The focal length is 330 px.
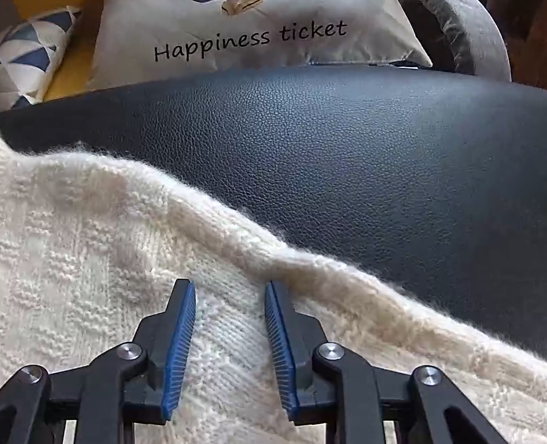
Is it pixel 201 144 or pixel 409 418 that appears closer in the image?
pixel 409 418

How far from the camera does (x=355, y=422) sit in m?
0.060

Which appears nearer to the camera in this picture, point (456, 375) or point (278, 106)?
point (456, 375)

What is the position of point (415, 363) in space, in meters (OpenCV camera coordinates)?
(0.060, 0.058, 0.120)

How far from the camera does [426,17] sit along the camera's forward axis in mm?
353

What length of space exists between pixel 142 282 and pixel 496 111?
0.239 meters

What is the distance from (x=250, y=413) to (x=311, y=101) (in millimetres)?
165

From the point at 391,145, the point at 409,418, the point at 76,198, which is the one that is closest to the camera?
the point at 409,418

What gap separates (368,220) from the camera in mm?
152

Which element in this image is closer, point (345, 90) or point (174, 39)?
point (345, 90)

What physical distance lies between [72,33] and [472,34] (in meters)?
0.738

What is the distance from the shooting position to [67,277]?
133 millimetres

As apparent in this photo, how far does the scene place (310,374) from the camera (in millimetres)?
79

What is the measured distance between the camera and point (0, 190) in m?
0.151

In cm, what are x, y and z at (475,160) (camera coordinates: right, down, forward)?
(11.9, -3.3, 16.6)

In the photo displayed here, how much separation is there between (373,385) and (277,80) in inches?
7.11

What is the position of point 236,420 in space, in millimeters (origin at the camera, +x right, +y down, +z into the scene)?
(-12, 76, 111)

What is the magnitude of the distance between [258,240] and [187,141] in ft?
0.254

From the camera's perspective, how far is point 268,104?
18.7 centimetres

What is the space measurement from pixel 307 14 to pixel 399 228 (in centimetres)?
39.3

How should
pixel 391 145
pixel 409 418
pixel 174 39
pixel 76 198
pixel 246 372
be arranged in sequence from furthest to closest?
pixel 174 39, pixel 391 145, pixel 76 198, pixel 246 372, pixel 409 418

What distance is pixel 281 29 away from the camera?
0.418 meters

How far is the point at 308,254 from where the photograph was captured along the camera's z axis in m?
0.135
